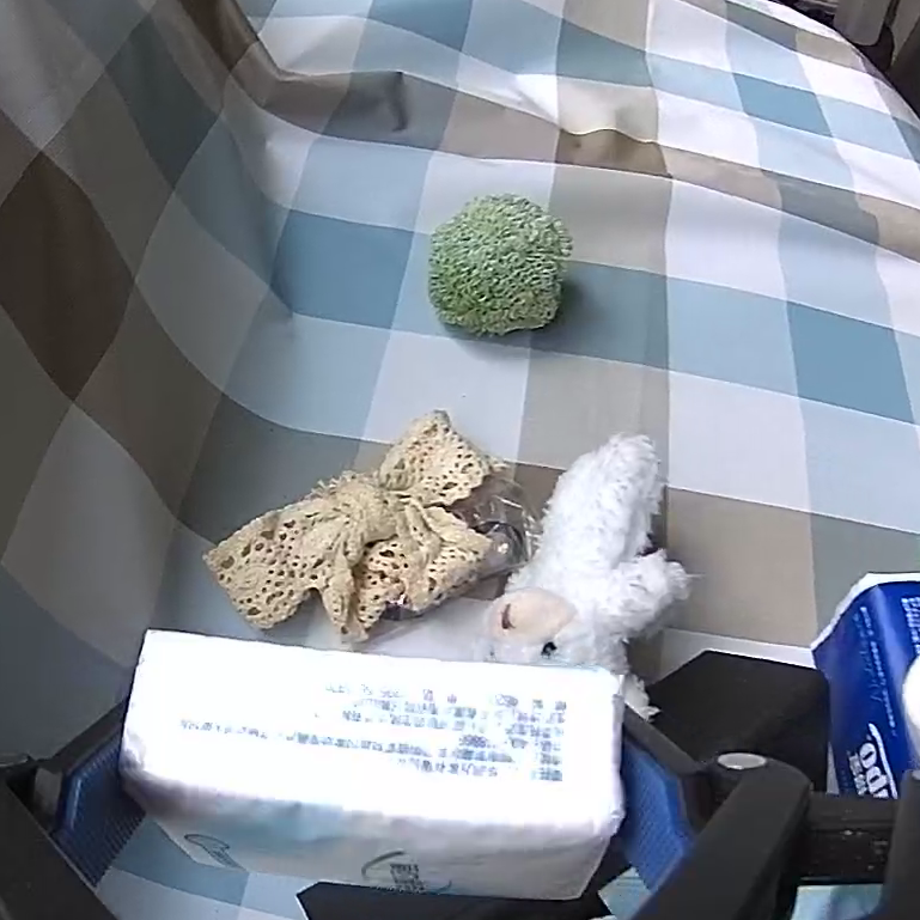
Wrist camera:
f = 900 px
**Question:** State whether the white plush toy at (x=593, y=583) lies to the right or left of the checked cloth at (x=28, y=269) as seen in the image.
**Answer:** Right.

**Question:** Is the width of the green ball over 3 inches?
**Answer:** No.

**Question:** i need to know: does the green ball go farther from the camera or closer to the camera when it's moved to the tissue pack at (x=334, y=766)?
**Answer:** Closer.

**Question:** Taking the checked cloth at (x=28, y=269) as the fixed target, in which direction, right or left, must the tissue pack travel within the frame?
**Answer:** Left.

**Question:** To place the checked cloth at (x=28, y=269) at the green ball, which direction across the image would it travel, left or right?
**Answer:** Right.

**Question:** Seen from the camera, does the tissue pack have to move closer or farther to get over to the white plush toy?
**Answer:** Farther.

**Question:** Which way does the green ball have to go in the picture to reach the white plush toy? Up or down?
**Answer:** Down.

